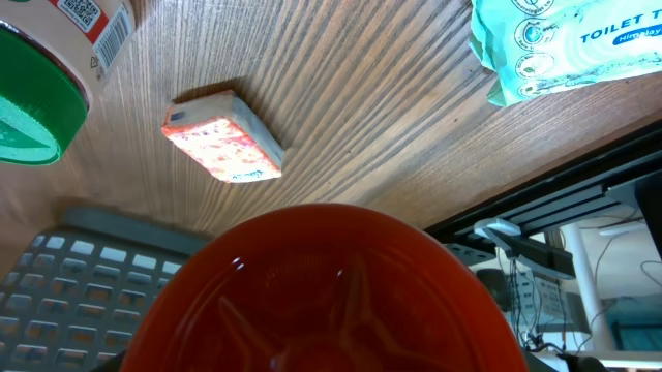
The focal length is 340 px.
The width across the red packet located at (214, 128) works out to 7.8 centimetres.
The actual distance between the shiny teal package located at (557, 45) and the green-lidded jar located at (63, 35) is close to 19.3 centimetres.
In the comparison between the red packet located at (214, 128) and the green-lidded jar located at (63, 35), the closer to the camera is the green-lidded jar.
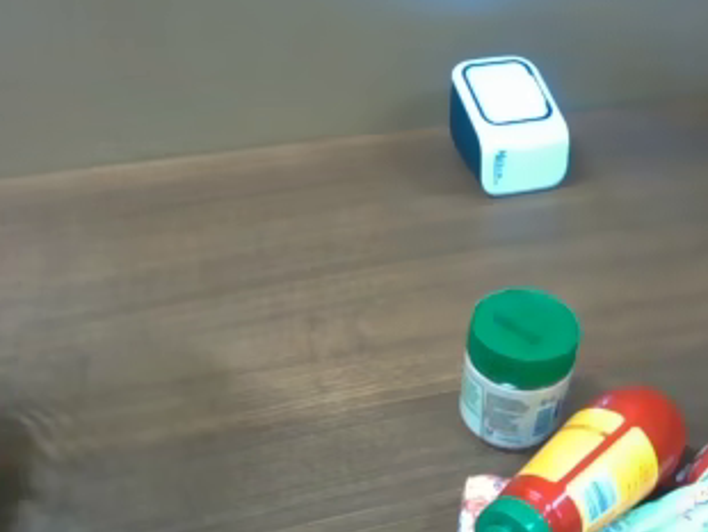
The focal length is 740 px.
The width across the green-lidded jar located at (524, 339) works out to 6.1 centimetres.
